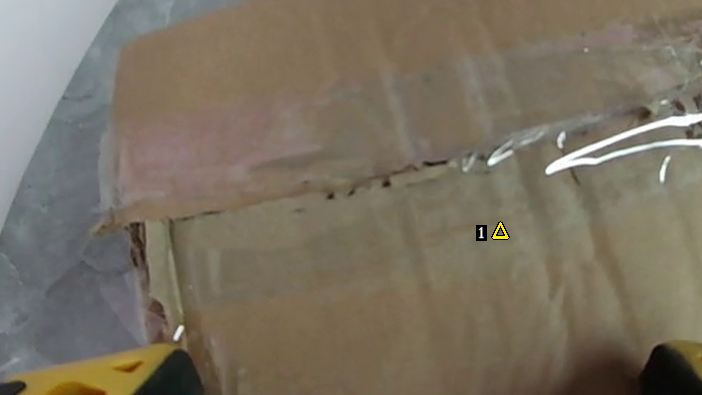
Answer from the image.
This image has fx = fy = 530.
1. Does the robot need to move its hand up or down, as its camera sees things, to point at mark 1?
up
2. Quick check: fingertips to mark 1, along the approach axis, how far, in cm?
3.1 centimeters
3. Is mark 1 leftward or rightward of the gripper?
right
